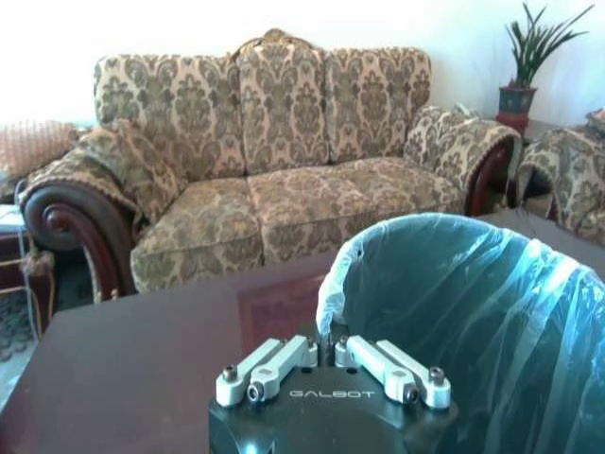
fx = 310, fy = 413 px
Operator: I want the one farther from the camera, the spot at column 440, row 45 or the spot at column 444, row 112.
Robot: the spot at column 440, row 45
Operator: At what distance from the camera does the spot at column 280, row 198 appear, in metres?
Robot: 1.49 meters
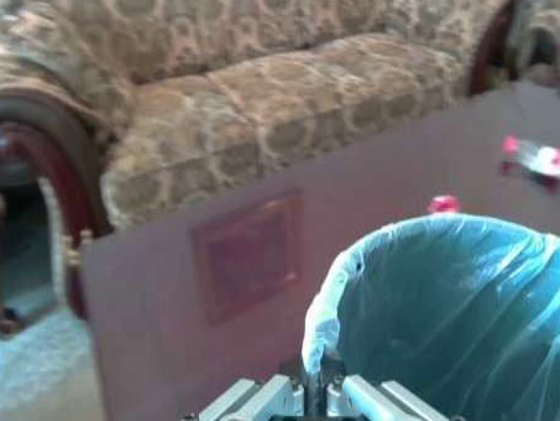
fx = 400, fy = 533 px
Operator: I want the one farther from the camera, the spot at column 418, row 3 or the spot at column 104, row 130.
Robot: the spot at column 418, row 3
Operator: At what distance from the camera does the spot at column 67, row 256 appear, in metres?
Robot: 1.31 meters
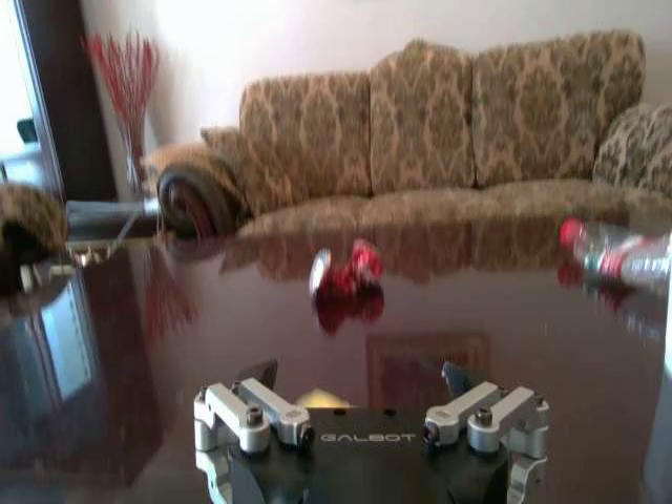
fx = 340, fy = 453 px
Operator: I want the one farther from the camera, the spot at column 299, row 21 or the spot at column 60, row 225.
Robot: the spot at column 299, row 21
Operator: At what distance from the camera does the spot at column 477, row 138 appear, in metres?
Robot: 1.69 meters
